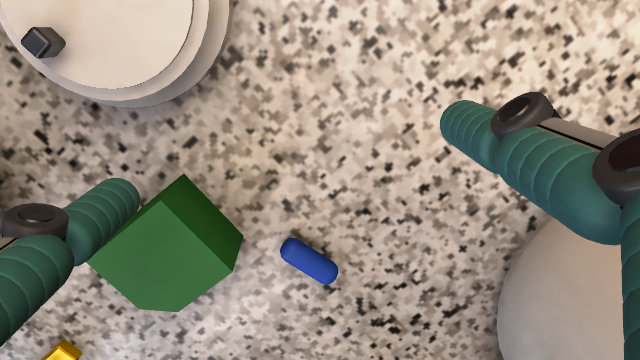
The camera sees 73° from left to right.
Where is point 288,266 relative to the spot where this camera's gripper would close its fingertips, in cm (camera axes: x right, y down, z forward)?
(-1.5, 2.7, 9.6)

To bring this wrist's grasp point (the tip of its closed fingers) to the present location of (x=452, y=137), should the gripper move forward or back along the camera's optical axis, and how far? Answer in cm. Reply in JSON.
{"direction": "back", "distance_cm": 2.9}

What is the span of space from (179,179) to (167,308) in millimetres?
67

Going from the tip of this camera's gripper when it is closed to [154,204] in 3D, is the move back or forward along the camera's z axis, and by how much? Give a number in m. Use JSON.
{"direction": "forward", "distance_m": 0.041}

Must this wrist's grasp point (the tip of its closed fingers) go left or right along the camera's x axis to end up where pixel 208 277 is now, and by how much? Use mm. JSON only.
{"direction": "left", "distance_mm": 52}

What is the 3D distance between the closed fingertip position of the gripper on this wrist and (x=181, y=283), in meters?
0.088

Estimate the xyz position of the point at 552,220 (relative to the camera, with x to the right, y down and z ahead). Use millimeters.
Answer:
(131, 23, 242)

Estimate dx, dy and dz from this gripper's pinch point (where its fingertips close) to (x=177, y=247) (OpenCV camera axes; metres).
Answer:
(-0.066, 0.007, 0.046)

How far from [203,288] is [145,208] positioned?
0.051 meters

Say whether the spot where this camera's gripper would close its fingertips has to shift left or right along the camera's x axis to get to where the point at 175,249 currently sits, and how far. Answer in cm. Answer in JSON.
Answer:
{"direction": "left", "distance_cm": 6.7}

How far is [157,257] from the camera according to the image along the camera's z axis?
212 mm

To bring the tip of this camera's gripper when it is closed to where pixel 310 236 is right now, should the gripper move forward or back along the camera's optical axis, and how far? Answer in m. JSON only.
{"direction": "forward", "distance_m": 0.090}

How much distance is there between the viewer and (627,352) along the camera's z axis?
0.052 metres

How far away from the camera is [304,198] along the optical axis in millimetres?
247

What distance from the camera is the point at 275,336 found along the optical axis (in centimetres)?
27.8

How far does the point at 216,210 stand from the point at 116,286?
0.063 meters

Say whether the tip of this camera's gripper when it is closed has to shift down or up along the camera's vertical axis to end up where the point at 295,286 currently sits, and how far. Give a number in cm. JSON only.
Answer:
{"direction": "down", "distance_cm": 4.0}

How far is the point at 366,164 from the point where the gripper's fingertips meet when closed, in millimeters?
89

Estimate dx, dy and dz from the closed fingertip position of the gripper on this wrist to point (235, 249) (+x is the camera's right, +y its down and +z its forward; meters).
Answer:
(-0.042, 0.012, 0.069)

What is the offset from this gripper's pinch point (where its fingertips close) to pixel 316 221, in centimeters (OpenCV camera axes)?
(0.2, -0.2, 8.7)
